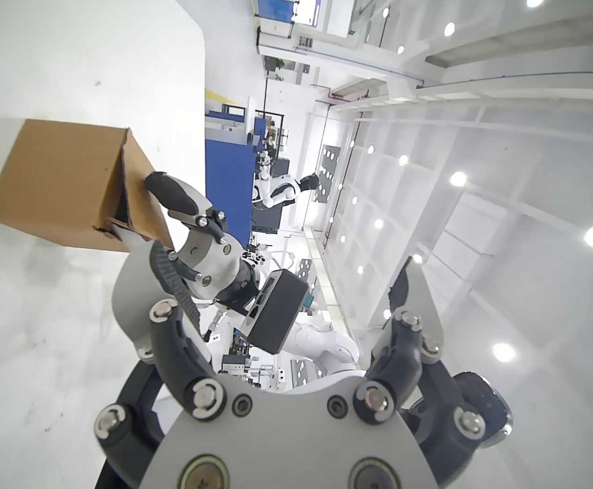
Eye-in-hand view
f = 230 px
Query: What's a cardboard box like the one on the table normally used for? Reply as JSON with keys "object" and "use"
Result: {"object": "cardboard box", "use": "packing, storing or shipping items"}
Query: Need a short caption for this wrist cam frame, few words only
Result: Robot grippers beside a white table
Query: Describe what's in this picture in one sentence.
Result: A sideways view from a robot's wrist shows its open gripper fingers, another gripper by a brown cardboard box on a white table, and a bright lab with robot arms and ceiling lights behind.
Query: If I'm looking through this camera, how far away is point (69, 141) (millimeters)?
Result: ~145 millimeters
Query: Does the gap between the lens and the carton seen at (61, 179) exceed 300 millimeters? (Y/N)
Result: N
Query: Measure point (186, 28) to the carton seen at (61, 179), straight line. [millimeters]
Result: ~458 millimeters
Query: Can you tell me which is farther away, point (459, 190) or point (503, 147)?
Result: point (459, 190)
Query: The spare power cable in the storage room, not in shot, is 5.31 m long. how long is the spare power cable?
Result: The spare power cable is 5.31 m long.
